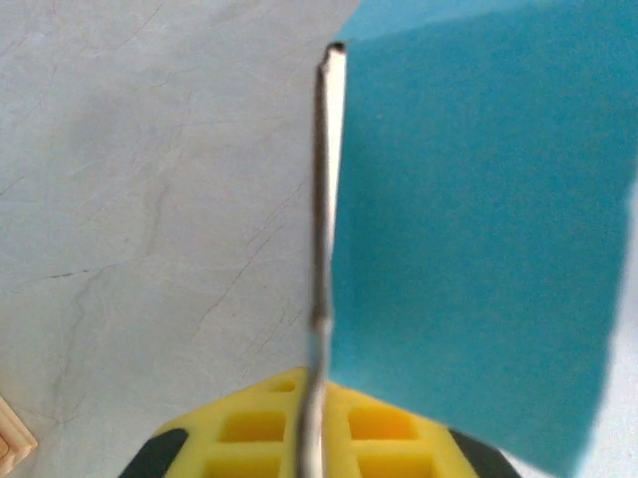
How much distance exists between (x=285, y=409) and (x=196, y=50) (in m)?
0.239

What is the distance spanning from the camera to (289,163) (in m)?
0.224

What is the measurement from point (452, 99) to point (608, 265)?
124mm

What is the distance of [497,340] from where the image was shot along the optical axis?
19.6 centimetres

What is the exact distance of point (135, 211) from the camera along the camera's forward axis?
20.8cm

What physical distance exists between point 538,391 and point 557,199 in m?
0.102

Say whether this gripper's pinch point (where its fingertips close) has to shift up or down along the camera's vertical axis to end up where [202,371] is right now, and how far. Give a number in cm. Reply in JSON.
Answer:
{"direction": "down", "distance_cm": 2.8}

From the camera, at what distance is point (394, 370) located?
7.72 inches

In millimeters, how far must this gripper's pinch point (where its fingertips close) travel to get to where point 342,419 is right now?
26

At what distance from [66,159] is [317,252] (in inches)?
5.82

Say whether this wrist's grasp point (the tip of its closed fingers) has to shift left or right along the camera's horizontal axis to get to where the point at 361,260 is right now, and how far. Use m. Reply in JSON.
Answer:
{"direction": "right", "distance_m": 0.024}

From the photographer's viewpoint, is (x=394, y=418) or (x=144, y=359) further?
(x=144, y=359)

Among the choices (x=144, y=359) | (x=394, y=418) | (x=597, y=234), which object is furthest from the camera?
(x=597, y=234)

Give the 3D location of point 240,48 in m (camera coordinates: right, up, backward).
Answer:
(-0.046, 0.122, -0.247)

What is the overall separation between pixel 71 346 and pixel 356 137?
18.1 centimetres

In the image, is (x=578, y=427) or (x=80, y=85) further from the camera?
(x=80, y=85)

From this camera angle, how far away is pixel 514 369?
0.194m

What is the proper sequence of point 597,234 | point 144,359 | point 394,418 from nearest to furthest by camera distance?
point 394,418 → point 144,359 → point 597,234

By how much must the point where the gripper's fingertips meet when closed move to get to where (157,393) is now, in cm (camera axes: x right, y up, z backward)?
(-7.4, -3.7, -8.9)

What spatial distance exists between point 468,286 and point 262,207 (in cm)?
11.6

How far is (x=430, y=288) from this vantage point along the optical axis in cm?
20.2

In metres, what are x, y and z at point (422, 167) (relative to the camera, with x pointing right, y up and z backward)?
(0.060, 0.040, -0.214)

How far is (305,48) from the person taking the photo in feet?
0.822

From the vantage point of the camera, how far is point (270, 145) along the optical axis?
22.7 centimetres

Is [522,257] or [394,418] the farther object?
[522,257]

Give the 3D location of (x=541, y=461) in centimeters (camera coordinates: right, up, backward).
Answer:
(10.9, -10.6, -18.5)

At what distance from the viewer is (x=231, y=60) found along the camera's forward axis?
243 mm
